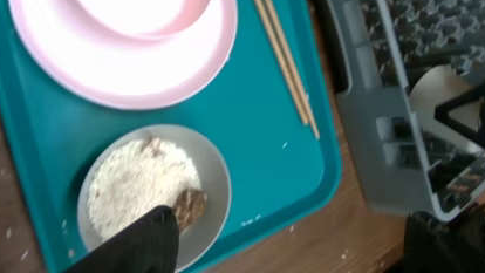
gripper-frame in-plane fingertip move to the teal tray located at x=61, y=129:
left by 18.8 cm; down by 9.1 cm
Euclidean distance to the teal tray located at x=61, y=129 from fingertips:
28.3 cm
